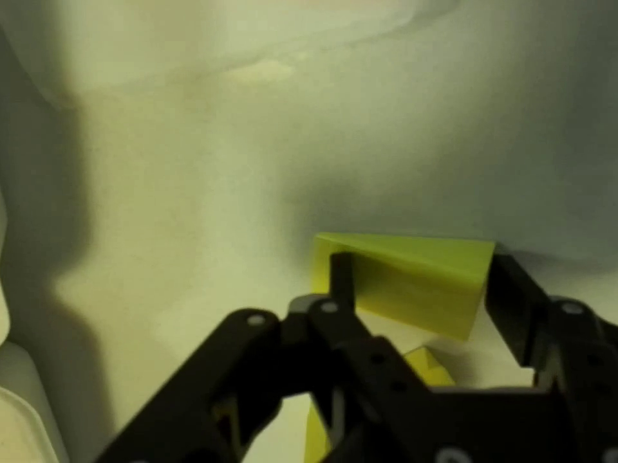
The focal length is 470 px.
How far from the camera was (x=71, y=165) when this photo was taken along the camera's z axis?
0.530ft

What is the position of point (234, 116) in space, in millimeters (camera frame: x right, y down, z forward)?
(-23, -36, 149)

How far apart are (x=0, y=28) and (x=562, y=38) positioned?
0.159 metres

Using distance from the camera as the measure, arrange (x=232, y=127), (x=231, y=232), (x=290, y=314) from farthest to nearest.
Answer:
(x=231, y=232)
(x=232, y=127)
(x=290, y=314)

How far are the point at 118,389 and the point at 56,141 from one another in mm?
120

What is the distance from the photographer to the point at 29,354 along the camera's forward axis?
0.210m

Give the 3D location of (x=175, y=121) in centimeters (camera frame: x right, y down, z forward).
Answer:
(-4.2, -3.5, 15.1)

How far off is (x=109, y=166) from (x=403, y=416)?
128 mm

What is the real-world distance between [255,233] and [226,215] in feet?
0.040

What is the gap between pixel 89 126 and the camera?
0.153 m

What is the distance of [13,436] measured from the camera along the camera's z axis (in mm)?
233

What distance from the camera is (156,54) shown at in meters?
0.139

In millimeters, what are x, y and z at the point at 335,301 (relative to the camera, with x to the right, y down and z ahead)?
(7, 19, 126)

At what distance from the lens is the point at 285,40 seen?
135 millimetres

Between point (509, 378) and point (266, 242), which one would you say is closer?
point (266, 242)

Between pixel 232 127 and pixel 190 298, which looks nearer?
pixel 232 127

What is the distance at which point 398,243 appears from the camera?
0.165 m

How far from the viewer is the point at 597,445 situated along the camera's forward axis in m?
0.069

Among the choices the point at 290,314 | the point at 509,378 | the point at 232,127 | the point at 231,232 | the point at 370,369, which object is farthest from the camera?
the point at 509,378

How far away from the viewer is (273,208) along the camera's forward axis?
0.166 meters

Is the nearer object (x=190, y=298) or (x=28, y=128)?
(x=28, y=128)

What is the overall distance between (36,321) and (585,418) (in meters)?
0.201

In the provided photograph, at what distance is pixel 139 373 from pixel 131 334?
2.4cm
